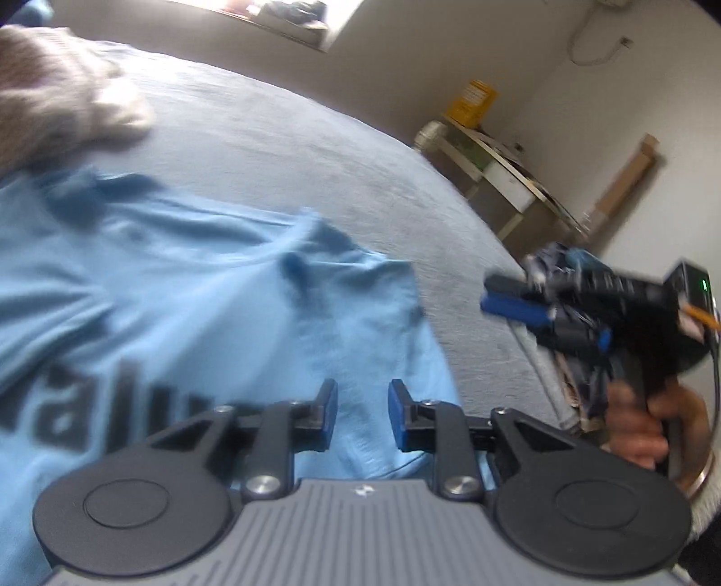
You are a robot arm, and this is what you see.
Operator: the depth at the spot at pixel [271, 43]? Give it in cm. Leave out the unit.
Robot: 108.1
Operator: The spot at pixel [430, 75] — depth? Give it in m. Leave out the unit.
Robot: 1.372
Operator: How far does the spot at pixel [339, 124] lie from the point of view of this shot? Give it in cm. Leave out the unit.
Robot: 72.7
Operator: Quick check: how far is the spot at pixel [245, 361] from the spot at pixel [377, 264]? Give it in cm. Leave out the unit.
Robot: 16.2
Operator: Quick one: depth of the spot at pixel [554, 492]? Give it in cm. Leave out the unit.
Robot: 5.2
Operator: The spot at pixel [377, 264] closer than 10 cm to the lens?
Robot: no
